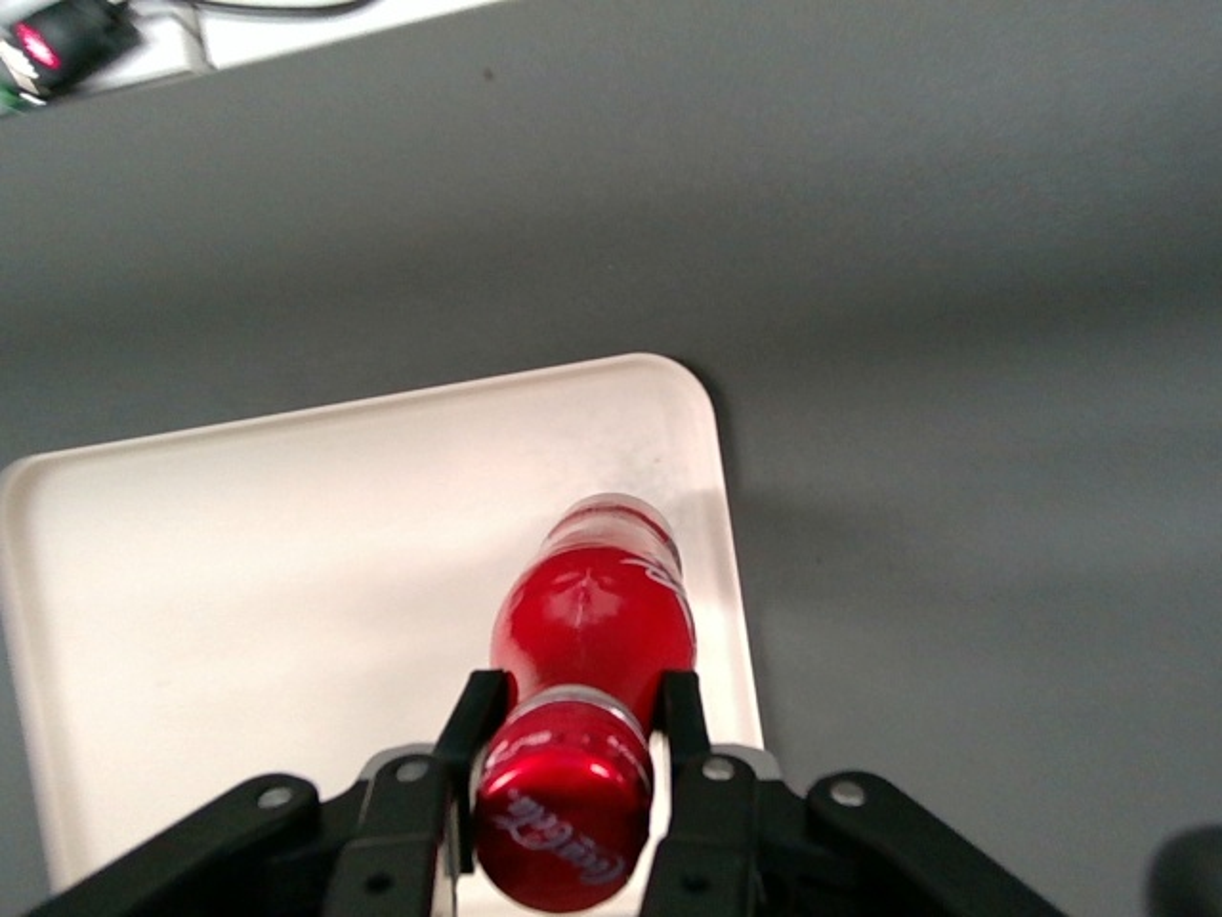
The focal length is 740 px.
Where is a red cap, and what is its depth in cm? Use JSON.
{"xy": [566, 788], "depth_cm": 10.6}
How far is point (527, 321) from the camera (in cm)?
34.6
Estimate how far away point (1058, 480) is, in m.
0.327
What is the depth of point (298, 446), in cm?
35.9
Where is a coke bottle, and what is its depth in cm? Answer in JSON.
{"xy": [592, 625], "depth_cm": 15.0}
